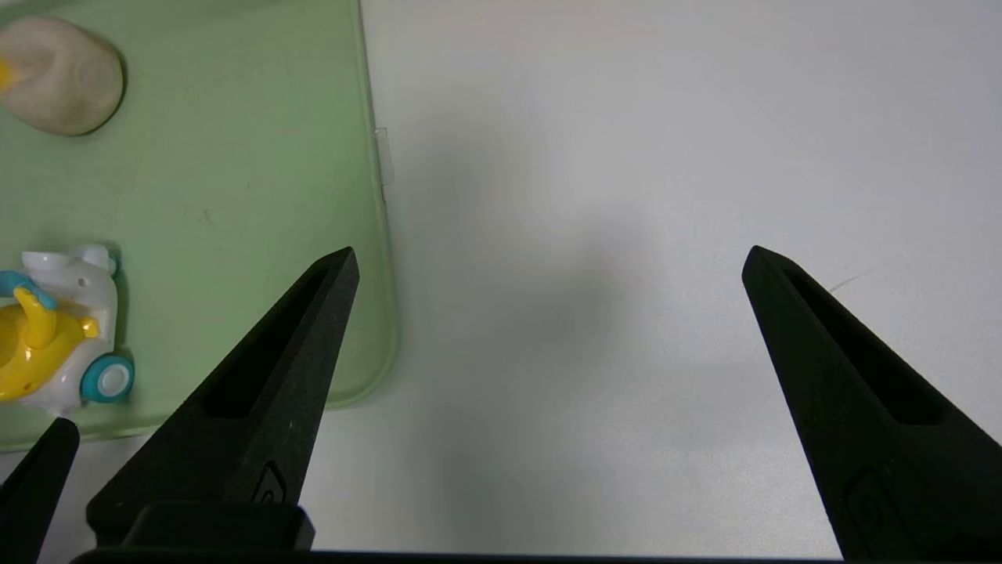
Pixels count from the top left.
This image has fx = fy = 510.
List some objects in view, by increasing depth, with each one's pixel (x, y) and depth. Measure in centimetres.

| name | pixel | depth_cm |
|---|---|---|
| yellow and white toy | [57, 339] | 24.8 |
| beige round object | [64, 79] | 27.0 |
| green tray | [238, 153] | 28.2 |

